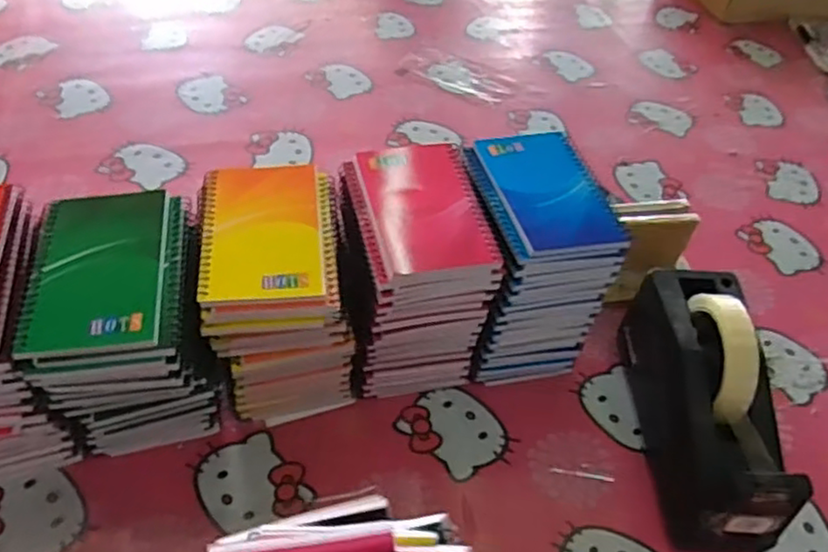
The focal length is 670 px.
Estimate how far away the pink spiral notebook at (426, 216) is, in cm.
50.0
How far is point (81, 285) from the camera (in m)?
0.429
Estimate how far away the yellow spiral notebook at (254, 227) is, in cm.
47.5
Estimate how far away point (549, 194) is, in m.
0.518
